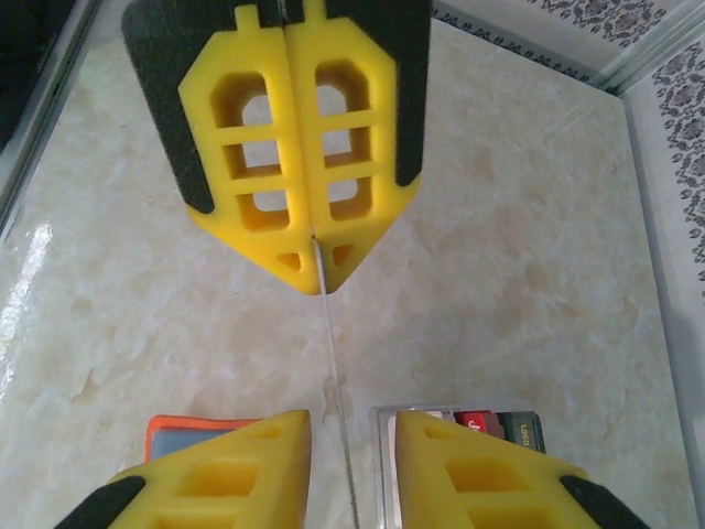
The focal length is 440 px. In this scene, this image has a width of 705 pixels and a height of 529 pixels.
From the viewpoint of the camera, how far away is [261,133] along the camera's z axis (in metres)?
0.082

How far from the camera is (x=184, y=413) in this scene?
328mm

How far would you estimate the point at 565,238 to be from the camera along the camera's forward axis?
53.8 cm

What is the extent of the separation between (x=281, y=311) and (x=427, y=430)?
12.21 inches

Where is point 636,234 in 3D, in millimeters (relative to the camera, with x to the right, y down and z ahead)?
(389, -48, 589)

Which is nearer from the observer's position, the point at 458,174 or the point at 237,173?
the point at 237,173

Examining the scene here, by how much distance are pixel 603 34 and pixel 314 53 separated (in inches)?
30.64

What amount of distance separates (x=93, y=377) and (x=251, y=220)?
0.950 ft

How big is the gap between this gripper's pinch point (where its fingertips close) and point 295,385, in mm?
283

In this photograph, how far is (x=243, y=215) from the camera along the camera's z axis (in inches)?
3.71

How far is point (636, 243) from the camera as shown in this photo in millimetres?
583

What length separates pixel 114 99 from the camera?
38.9 centimetres

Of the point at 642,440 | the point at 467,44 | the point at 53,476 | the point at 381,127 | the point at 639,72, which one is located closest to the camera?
the point at 381,127

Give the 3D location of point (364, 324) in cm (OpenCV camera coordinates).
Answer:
(1.1, 5.1, 40.5)

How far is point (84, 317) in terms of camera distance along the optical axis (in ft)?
1.068

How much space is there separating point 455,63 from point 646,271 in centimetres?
37.6

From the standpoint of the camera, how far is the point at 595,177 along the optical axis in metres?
0.598

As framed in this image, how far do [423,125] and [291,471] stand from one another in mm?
68

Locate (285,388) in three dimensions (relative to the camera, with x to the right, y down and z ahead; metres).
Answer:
(-0.056, 0.099, 0.361)

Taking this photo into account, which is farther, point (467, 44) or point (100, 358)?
point (467, 44)

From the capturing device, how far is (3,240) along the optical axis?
0.323 metres

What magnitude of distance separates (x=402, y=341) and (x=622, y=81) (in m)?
0.621

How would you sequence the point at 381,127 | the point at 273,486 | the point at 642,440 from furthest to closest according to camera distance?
the point at 642,440 > the point at 381,127 > the point at 273,486

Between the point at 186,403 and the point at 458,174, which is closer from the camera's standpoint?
the point at 186,403

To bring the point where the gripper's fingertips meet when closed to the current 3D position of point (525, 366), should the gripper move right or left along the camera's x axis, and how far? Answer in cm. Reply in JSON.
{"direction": "right", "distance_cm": 18.1}

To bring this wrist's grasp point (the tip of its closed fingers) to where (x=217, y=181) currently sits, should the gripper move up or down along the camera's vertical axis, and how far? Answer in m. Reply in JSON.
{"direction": "up", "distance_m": 0.053}

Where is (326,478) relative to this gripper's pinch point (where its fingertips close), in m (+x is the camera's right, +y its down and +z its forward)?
(-0.022, 0.134, 0.256)
